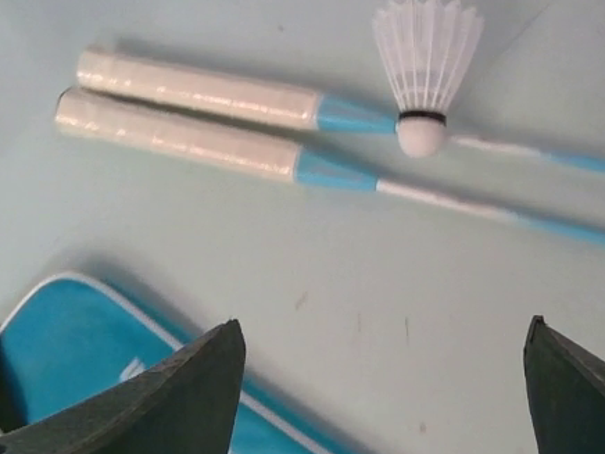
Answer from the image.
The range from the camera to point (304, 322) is 36.6 centimetres.
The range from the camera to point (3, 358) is 39.4 centimetres.
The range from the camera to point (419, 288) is 34.9 centimetres.
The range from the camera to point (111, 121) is 39.7 centimetres.
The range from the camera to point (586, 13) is 34.3 centimetres.
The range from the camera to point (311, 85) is 38.7 centimetres.
